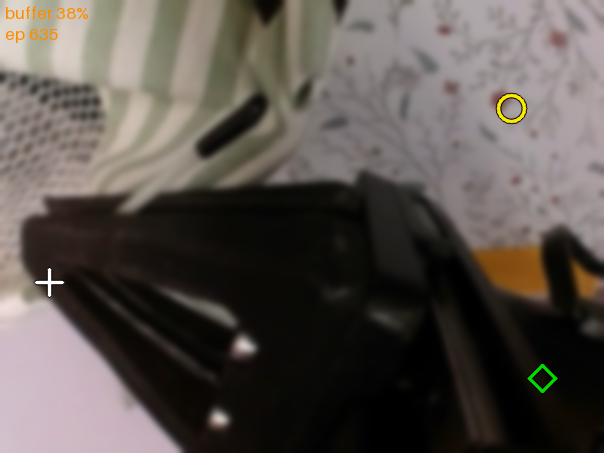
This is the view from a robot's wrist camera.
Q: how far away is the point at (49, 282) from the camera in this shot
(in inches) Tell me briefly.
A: I'd say 3.0in.
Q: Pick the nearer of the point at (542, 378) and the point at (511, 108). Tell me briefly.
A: The closer one is the point at (542, 378).
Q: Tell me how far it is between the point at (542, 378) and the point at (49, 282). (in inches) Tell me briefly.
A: Somewhere around 3.8in.
